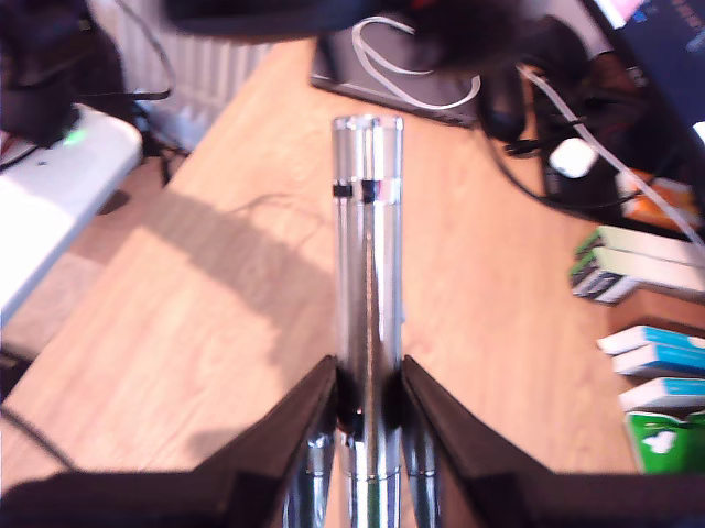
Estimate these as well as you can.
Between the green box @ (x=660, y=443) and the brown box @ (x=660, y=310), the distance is 13 cm.
